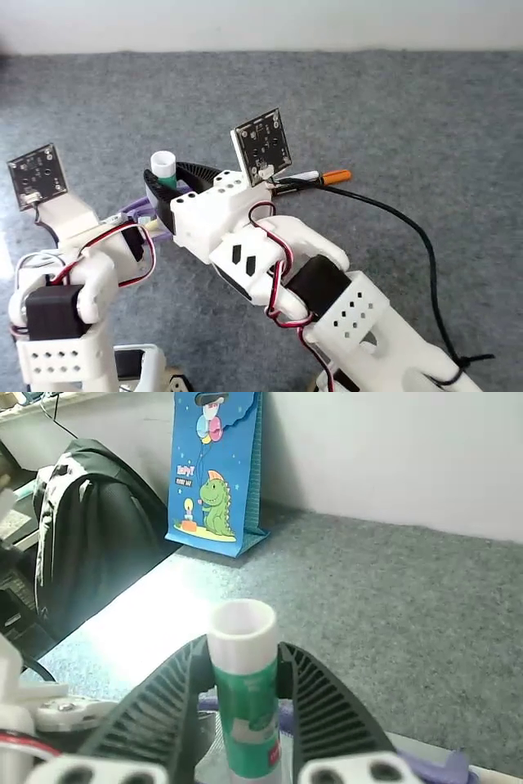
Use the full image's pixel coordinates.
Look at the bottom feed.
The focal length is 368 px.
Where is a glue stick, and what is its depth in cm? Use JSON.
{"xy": [245, 734], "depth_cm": 13.0}
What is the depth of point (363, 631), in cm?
39.9
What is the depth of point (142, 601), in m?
0.581
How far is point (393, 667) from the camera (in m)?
0.356
